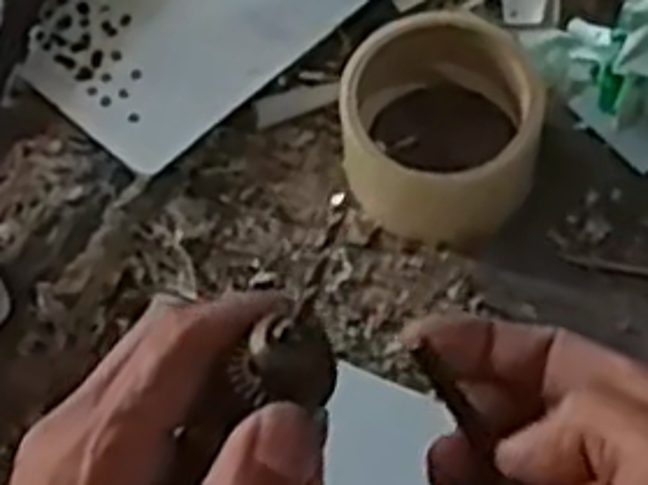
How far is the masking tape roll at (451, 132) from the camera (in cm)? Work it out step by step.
Edges: (442, 10), (442, 245)
True size ≈ 10.1 cm
Size in pixels = 245 − 10 = 235 px
Focal length ≈ 1330 px
Depth = focal length × true size / size in pixels = 1330 × 10.1 / 235 = 57.2 cm
